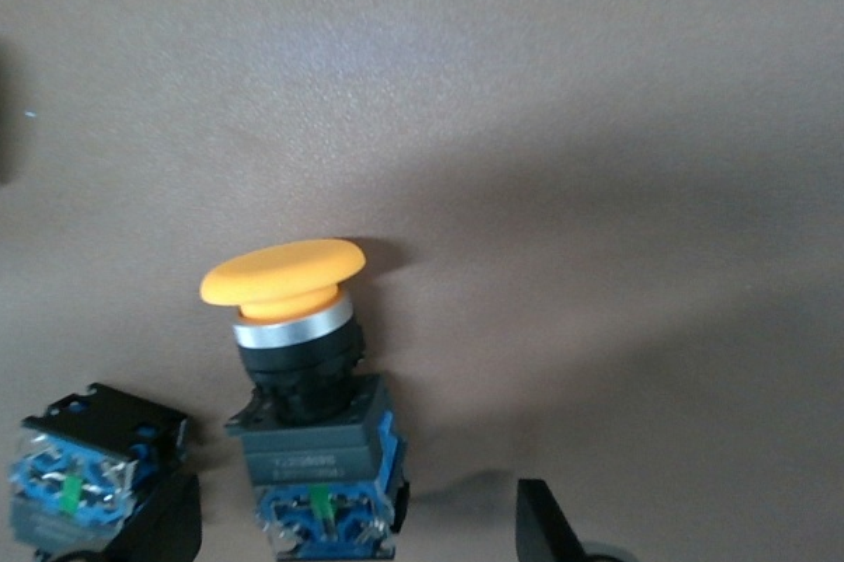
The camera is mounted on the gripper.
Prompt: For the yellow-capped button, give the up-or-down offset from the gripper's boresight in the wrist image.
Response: Up by 2.6 inches.

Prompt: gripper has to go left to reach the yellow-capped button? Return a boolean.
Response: True

